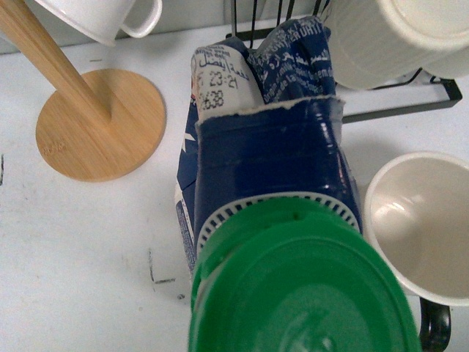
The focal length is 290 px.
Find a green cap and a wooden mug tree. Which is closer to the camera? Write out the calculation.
Green cap: pixel (289, 280), depth ~ 5.8 cm
Wooden mug tree: pixel (100, 126), depth ~ 27.4 cm
Comparison: 5.8 < 27.4
Answer: green cap
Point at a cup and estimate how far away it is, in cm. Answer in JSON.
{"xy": [98, 18], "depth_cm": 17.8}
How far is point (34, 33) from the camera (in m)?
0.178
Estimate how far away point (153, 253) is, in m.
0.248
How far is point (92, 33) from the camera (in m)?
0.181
